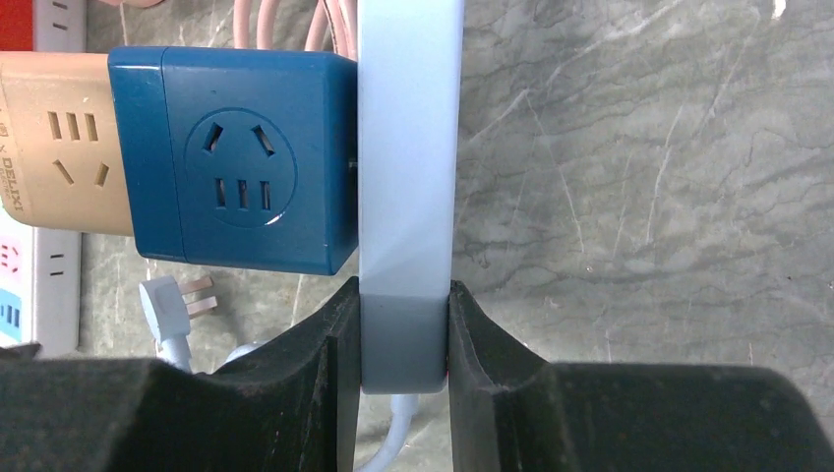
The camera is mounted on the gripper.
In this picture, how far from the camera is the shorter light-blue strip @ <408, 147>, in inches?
That's 4.4 inches.
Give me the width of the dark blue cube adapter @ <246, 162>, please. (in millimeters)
62 millimeters wide.
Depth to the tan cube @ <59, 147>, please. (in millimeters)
The tan cube @ <59, 147> sits about 128 millimeters away.
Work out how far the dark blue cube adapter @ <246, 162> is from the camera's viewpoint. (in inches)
About 4.3 inches from the camera.
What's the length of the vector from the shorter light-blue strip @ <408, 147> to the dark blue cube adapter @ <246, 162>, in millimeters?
It comes to 42 millimeters.
